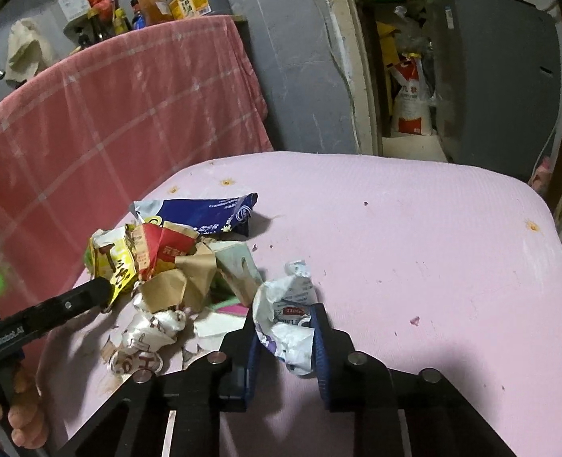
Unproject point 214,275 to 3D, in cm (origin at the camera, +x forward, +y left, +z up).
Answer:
(13.0, 3.6, -2.6)

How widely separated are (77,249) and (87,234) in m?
0.024

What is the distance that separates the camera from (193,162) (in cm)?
40.7

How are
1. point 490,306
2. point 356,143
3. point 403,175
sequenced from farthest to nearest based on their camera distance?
point 356,143, point 403,175, point 490,306

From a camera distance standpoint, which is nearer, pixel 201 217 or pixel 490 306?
pixel 490 306

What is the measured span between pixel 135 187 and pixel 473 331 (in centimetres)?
40.0

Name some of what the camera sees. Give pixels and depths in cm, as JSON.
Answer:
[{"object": "pink table", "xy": [426, 240], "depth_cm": 13.3}, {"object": "crumpled white wrapper", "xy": [288, 317], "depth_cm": 11.0}]

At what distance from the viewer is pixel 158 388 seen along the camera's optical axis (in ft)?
0.201

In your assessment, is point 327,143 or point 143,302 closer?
point 143,302

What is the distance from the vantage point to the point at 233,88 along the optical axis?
451 mm

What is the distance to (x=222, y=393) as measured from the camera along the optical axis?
0.062m

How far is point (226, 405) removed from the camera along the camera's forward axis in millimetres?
60

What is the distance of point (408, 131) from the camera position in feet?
4.133

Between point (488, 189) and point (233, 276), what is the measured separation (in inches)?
7.98

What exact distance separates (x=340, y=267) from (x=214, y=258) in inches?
2.84

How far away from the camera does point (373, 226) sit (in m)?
0.156

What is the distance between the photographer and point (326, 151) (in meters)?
0.662

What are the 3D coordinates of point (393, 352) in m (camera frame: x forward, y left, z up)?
(0.092, -0.051, -0.055)
